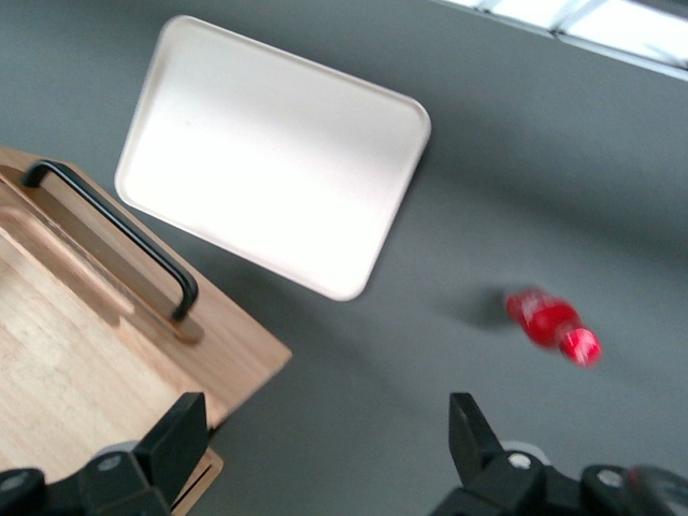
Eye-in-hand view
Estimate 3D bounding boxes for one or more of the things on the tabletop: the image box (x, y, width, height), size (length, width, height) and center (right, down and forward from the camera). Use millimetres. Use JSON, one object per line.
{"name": "red bottle", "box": [505, 288, 96, 80], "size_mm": [48, 45, 173], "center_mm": [207, 64, 432]}

